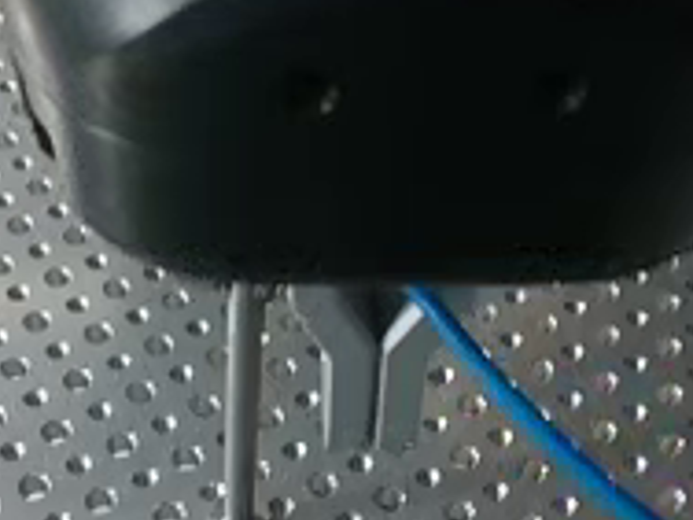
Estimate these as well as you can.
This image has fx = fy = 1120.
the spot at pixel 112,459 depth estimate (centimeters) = 31.9
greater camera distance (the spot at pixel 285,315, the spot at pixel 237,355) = spot at pixel 285,315
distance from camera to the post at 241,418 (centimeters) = 26.4
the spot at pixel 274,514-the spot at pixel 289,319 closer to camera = spot at pixel 274,514
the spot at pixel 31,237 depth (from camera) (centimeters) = 37.7
